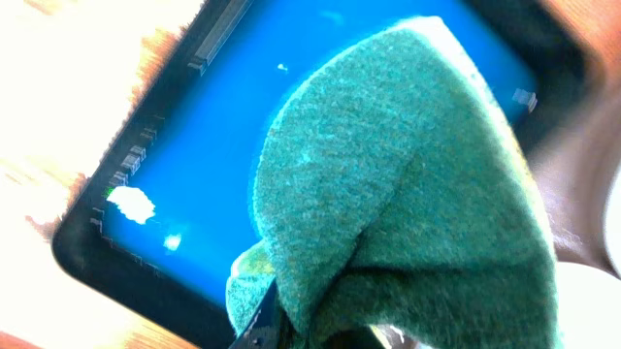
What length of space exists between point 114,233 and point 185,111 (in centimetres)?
9.9

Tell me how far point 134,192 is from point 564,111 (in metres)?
0.291

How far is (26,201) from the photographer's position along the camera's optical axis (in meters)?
0.207

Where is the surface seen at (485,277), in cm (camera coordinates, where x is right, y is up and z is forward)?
(4.7, -2.8, 8.4)

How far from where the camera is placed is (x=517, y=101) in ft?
0.668

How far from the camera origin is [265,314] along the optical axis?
0.067 metres

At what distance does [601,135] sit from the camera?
0.215 meters

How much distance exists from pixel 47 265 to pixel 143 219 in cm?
8.1

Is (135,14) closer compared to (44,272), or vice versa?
(135,14)

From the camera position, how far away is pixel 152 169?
8.00 inches

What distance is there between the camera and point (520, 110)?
205mm

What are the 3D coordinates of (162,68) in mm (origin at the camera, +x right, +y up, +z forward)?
(-88, 63, 186)

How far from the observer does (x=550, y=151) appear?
216 mm

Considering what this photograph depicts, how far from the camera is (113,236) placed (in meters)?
0.213

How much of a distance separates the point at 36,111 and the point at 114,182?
62mm

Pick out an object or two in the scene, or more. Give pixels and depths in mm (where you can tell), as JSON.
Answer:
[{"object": "blue tray", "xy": [243, 115], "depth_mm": 198}, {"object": "green cloth", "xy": [408, 194]}]

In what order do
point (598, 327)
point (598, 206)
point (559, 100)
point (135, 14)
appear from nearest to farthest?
point (135, 14)
point (559, 100)
point (598, 206)
point (598, 327)

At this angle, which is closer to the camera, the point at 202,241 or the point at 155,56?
the point at 155,56
